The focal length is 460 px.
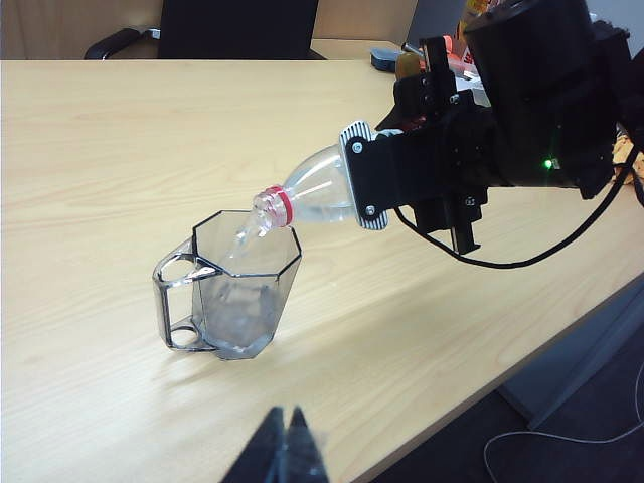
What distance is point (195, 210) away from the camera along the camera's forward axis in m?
0.526

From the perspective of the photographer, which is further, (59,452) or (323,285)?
(323,285)

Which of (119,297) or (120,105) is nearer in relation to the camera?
(119,297)

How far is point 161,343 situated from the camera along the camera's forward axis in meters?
0.375

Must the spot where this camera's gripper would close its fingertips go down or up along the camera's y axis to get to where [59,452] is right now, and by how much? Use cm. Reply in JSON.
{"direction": "down", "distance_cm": 9.7}

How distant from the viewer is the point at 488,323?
0.483m

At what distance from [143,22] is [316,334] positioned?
1.367m

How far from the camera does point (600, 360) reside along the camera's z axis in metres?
1.165

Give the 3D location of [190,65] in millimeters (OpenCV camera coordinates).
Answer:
(-269, -340, 881)

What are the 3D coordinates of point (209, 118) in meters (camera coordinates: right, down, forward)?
(-0.190, -0.196, 0.722)

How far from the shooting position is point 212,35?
1.376 metres

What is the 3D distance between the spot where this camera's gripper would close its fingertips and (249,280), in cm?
22.5

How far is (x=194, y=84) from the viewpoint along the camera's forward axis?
32.16 inches

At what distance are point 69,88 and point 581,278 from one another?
77.9cm

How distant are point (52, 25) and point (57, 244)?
1.135 m

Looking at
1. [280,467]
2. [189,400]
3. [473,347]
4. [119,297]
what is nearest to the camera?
[280,467]

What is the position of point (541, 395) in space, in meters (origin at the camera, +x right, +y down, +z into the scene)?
(0.564, 0.410, 1.227)

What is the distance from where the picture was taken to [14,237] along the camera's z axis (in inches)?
16.96

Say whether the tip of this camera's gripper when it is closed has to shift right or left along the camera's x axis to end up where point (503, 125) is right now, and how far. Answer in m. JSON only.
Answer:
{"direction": "right", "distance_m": 0.118}

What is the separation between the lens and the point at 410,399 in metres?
0.385

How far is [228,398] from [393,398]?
0.135 meters

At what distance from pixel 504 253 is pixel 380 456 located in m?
0.354

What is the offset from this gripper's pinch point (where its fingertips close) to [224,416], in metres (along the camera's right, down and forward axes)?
(-0.068, 0.090, 0.243)

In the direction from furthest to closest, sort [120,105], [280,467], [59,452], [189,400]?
1. [120,105]
2. [189,400]
3. [59,452]
4. [280,467]

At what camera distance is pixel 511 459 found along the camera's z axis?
1177 millimetres

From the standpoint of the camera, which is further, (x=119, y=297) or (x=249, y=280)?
(x=119, y=297)

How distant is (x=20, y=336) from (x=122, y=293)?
0.267ft
